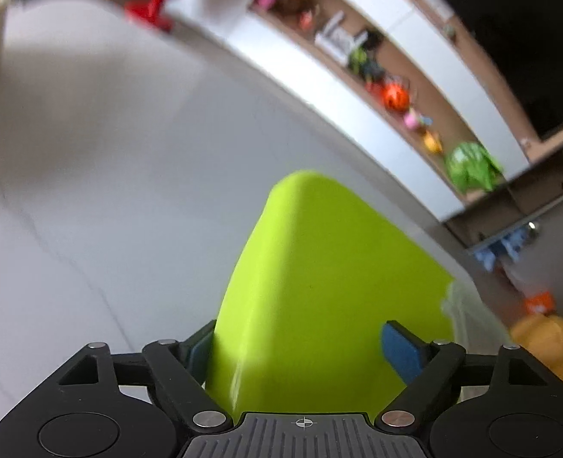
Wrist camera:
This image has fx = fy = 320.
Query: Report the depth value at the white desk seen at (101, 188).
Result: From where the picture was taken, the white desk seen at (101, 188) is about 0.3 metres away.
Query: So how far away from us is point (251, 39) in this picture?
Result: The z-distance from the camera to point (251, 39) is 1.6 metres.
Query: Depth to point (127, 165), please.
Result: The camera sees point (127, 165) at a depth of 0.3 metres.
Query: What is the depth value of point (483, 89)?
Result: The distance between the lens and point (483, 89) is 1.5 metres.
Query: Please identify which of point (480, 19) and point (482, 254) is nearest the camera.
Result: Weighing point (480, 19) against point (482, 254) for camera distance, the nearer is point (480, 19).
